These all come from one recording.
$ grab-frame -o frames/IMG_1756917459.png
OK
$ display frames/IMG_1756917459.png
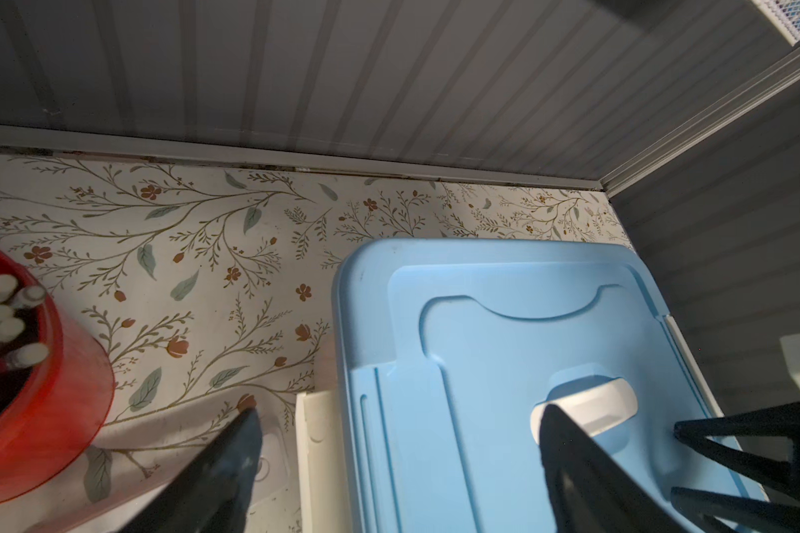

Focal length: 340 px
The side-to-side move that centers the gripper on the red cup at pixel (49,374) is 15 cm left.
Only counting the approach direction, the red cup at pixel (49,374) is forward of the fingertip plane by 4 cm.
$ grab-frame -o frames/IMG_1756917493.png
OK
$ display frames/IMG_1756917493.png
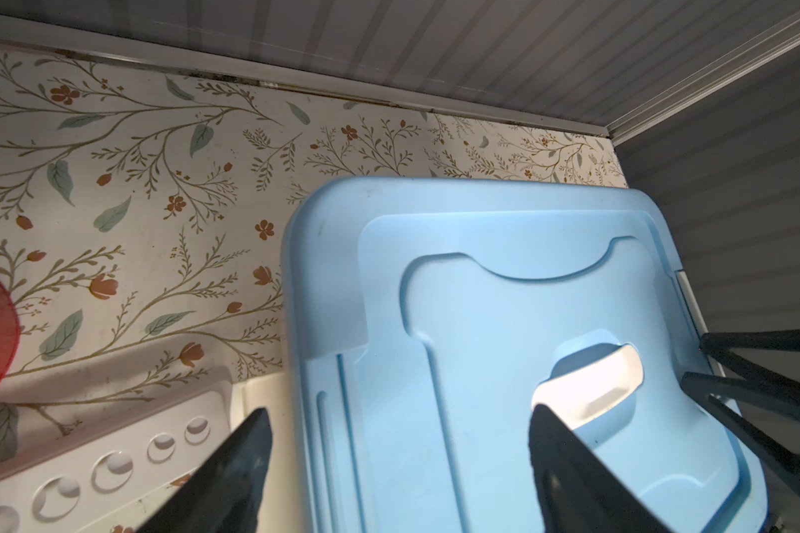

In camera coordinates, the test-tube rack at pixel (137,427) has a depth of 19 cm.
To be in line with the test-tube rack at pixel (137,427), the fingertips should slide 15 cm left.
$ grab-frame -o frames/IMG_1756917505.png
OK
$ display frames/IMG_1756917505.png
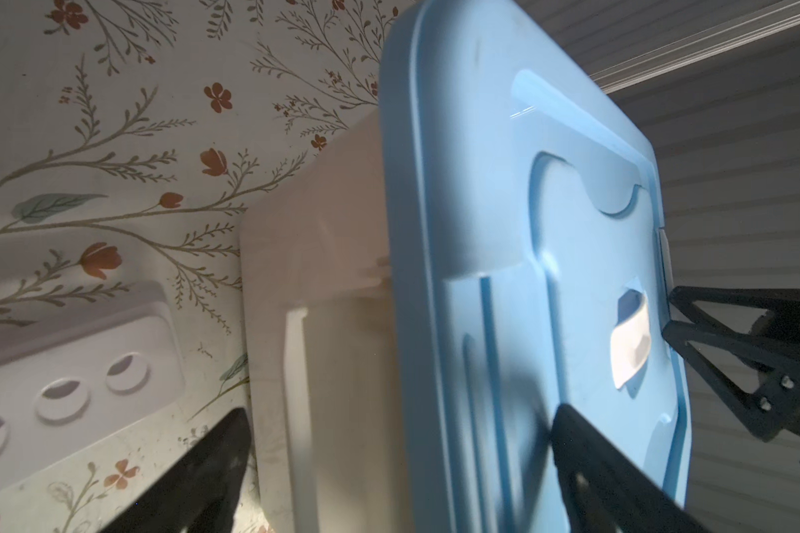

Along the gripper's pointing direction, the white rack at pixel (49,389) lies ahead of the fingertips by 2 cm.
